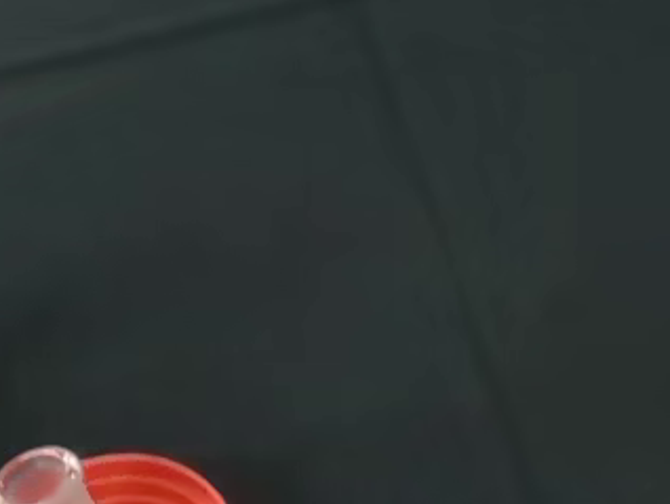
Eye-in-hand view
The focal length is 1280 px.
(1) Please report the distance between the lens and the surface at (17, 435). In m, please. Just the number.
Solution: 0.519
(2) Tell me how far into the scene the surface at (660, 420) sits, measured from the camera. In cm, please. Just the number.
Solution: 47.0
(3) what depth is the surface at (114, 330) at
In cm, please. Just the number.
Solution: 55.0
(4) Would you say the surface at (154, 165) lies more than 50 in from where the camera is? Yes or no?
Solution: No
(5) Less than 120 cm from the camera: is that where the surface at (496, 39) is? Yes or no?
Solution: Yes
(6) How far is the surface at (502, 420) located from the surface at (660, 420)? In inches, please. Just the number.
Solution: 2.3
